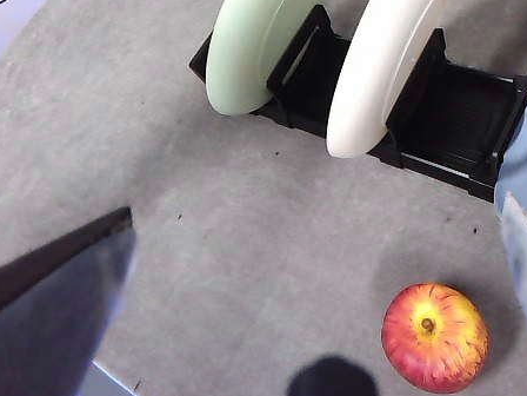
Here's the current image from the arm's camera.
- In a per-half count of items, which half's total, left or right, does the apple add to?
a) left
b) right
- b) right
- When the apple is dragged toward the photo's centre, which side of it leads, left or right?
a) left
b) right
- a) left
